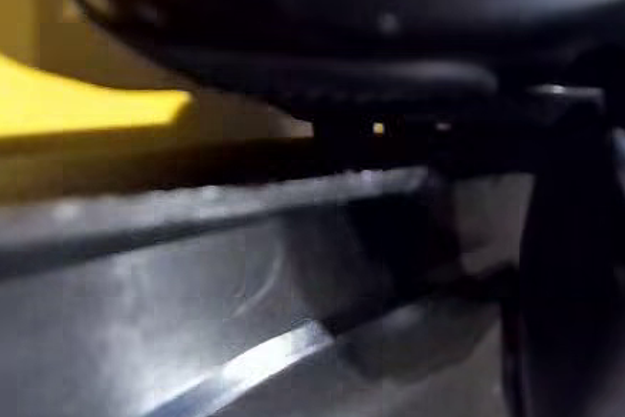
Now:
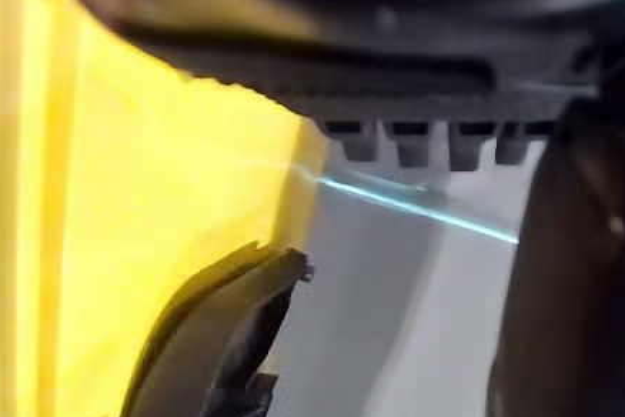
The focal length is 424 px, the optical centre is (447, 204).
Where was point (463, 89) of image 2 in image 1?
on the gripper
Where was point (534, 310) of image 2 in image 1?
on the gripper
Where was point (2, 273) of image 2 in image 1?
out of view
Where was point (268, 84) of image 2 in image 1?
on the gripper
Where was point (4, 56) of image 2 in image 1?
out of view
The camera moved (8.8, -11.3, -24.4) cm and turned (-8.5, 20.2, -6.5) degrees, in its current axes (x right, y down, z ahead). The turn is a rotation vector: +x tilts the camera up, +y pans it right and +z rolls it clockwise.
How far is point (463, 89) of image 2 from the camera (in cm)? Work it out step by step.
Match in image 1: it moves with the camera, so can't triangulate
Estimated depth ≈ 6.2 cm
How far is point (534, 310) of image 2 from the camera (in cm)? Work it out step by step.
Match in image 1: it moves with the camera, so can't triangulate
Estimated depth ≈ 6.7 cm
